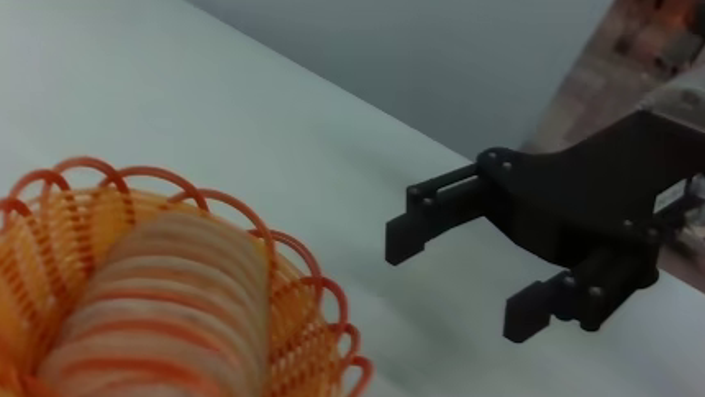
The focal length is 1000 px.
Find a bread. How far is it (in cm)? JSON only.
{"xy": [154, 358], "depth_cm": 29.0}
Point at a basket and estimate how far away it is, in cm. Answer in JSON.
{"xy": [43, 240], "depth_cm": 35.3}
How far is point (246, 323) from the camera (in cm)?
33.0
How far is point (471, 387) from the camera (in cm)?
47.5
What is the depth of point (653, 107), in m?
0.476
